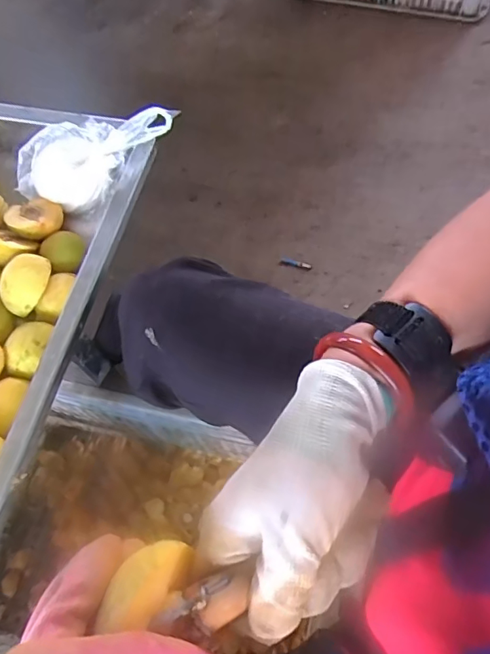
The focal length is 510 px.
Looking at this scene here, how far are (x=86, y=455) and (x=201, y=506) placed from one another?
259 mm

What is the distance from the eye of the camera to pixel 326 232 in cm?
104.7

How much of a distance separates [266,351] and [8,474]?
0.809 ft

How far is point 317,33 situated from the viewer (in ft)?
4.570

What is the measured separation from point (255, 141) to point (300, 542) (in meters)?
1.110

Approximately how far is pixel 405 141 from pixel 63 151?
2.788 ft

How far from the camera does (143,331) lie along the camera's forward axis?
0.453m

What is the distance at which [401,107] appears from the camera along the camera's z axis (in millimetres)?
1204

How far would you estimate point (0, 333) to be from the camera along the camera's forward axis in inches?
20.86

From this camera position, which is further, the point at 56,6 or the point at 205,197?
the point at 56,6

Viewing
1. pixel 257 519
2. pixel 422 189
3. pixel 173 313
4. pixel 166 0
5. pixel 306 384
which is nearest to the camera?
pixel 257 519

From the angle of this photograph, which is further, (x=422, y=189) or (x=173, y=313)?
(x=422, y=189)

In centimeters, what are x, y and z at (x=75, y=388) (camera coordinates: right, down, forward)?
(-22.0, 8.0, 66.2)

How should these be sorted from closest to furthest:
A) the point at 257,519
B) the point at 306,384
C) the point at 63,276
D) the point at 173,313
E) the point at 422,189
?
the point at 257,519
the point at 306,384
the point at 173,313
the point at 63,276
the point at 422,189

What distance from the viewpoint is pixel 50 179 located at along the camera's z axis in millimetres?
586

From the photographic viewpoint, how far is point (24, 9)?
1730 mm

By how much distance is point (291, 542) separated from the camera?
23.5 centimetres

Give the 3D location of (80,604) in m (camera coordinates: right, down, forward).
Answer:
(-0.073, 0.123, 0.227)

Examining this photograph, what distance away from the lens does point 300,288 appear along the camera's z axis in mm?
979

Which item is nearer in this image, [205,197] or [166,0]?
[205,197]

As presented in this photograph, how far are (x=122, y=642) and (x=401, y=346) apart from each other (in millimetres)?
194

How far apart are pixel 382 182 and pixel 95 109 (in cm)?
128.5

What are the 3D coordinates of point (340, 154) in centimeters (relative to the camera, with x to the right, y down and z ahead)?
(21.5, -38.7, 114.8)
